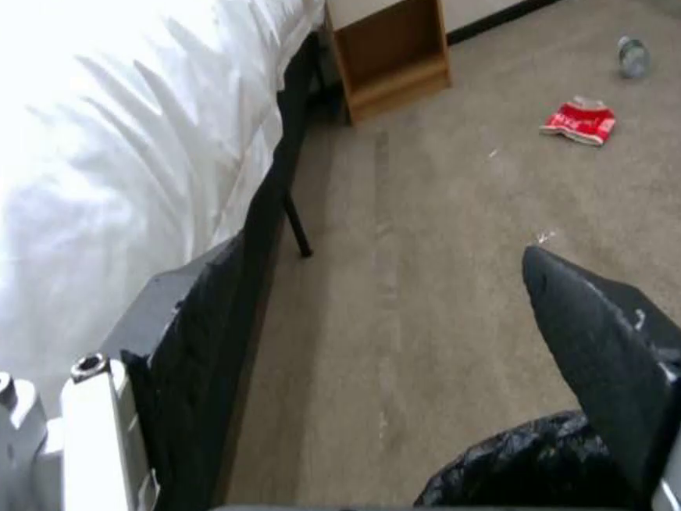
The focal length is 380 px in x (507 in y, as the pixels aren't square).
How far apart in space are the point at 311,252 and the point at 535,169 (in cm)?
59.7

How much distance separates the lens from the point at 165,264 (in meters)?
0.34

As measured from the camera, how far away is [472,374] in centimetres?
64.1

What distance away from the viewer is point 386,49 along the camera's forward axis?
1.67 meters

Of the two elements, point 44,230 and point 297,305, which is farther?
point 297,305

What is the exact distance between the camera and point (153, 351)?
0.09 meters

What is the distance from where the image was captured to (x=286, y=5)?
1004 millimetres

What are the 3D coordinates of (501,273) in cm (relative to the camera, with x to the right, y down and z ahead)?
(32.6, 2.8, 76.0)

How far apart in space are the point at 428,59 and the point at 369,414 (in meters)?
1.19

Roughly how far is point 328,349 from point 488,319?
1.048ft

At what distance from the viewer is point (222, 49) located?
534 mm

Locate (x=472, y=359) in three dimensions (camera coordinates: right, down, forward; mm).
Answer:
(232, 136, 661)

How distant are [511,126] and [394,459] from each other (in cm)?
85.4

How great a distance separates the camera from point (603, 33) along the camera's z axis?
4.254 ft

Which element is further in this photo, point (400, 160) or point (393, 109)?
point (393, 109)

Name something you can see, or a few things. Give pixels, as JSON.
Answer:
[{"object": "bag", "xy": [523, 470]}]

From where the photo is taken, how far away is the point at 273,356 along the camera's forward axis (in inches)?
32.92

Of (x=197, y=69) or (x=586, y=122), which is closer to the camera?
(x=197, y=69)
